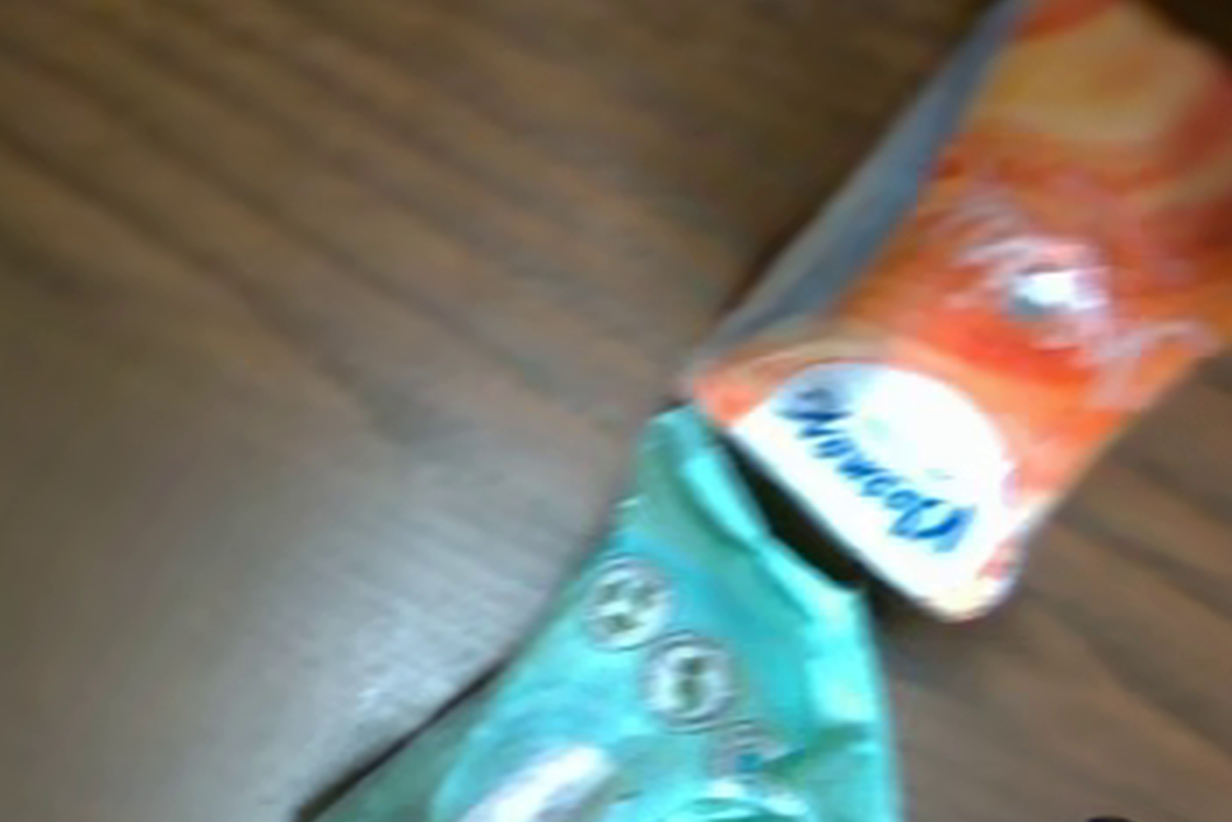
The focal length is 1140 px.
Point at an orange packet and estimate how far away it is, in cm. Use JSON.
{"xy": [1093, 211], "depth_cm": 13.5}
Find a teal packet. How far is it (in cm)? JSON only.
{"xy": [673, 725], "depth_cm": 16.0}
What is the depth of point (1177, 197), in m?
0.134
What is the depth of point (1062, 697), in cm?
18.1
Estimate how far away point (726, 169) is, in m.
0.179
